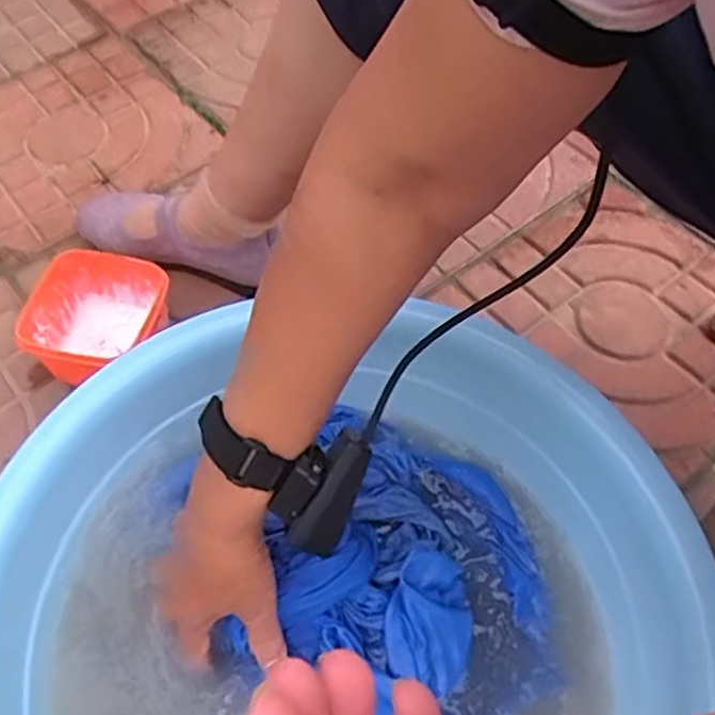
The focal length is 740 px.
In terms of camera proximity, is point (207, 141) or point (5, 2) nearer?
point (207, 141)

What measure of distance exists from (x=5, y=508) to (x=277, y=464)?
0.643 ft

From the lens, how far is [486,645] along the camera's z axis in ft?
1.614

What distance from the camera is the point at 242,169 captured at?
56.2 cm

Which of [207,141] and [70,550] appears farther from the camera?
[207,141]

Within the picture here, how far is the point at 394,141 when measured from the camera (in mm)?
306

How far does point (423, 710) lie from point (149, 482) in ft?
1.288

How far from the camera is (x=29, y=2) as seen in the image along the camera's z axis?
973mm

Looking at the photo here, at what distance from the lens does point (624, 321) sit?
73.1 centimetres

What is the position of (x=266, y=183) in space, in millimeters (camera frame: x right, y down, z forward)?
(-71, -136, 577)

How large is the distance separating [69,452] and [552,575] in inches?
13.23

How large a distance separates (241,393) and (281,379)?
26mm

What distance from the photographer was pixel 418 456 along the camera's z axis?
0.568 m

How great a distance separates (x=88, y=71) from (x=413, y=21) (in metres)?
0.751

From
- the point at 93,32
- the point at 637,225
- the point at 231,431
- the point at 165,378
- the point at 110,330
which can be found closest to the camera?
the point at 231,431

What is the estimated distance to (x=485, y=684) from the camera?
18.81 inches

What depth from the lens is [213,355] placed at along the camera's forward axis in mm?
536

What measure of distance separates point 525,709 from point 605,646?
0.222 ft

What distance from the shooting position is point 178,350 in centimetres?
52.3

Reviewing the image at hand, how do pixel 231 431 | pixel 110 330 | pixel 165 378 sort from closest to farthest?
1. pixel 231 431
2. pixel 165 378
3. pixel 110 330

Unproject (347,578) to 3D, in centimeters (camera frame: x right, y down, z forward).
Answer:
(-0.6, 14.1, 47.9)

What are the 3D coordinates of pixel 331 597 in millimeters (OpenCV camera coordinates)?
(-17, 153, 478)

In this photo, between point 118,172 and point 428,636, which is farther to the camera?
point 118,172
